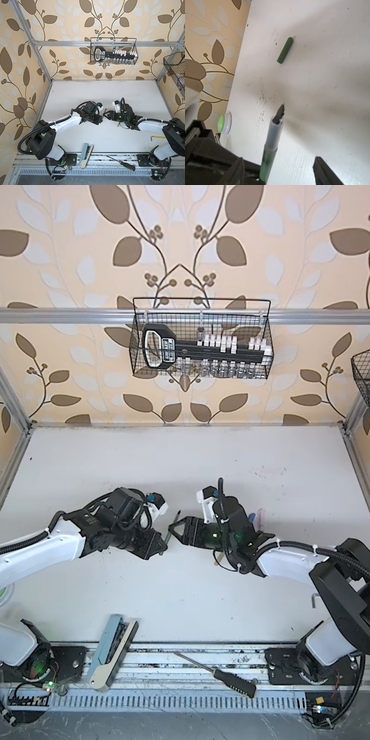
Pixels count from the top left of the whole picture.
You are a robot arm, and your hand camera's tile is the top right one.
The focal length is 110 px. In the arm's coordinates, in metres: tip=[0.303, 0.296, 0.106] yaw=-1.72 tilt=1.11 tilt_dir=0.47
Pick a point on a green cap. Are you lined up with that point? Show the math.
Green cap: at (285, 50)
Where the gripper would land if it went straight down: (331, 155)
Error right in the picture ≈ -0.068 m
Error up in the picture ≈ 0.204 m
Picture right, in the arm's axes = (cos(yaw), sin(yaw)) = (cos(-1.72), sin(-1.72)) = (-0.149, -0.989)
Picture up, in the arm's axes = (-sin(yaw), cos(yaw)) = (0.989, -0.149)
Move = error right × picture right + error up × picture up = -0.068 × (-0.149, -0.989) + 0.204 × (0.989, -0.149) = (0.212, 0.037) m
New position = tip + move = (0.303, 0.296) + (0.212, 0.037) = (0.515, 0.333) m
Distance to move = √(0.212² + 0.037²) = 0.215 m
Lined up (within 0.02 m)? 0.215 ≥ 0.02, so no
